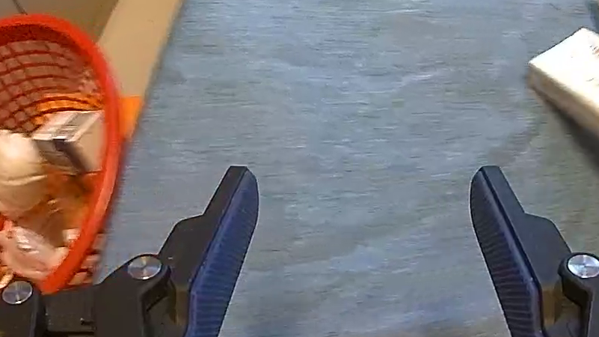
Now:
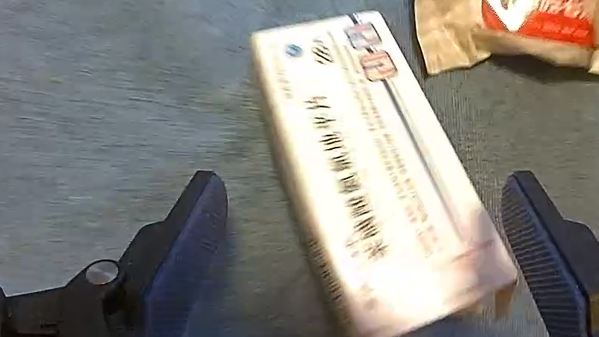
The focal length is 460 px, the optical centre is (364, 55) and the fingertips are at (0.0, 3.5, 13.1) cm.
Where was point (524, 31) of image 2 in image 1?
out of view
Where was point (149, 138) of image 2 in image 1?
[477, 130]
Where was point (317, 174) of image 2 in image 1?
out of view
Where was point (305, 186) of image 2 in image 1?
out of view
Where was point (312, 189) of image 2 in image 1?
out of view
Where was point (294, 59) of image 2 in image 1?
[574, 61]
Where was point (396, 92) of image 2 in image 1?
out of view
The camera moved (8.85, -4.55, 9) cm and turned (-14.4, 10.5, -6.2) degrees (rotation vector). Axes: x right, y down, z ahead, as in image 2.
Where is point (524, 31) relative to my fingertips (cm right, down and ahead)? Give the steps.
In image 1: out of view, so can't triangulate
Estimated depth: about 18.6 cm
Right of the camera: about 6.8 cm
Down from the camera: about -1.0 cm
Offset = (right, down, depth) - fingertips = (6.8, -1.0, 18.6) - (0.0, 3.5, 13.1) = (6.8, -4.5, 5.5) cm
Would the fingertips close on that exact spot? no
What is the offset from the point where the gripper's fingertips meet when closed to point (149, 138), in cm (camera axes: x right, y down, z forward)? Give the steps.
In image 1: (477, 130)
Lens distortion: too large to triangulate
Estimated depth: about 14.6 cm
Right of the camera: about -7.5 cm
Down from the camera: about 2.9 cm
Offset = (right, down, depth) - fingertips = (-7.5, 2.9, 14.6) - (0.0, 3.5, 13.1) = (-7.5, -0.6, 1.5) cm
Would the fingertips close on that exact spot? no
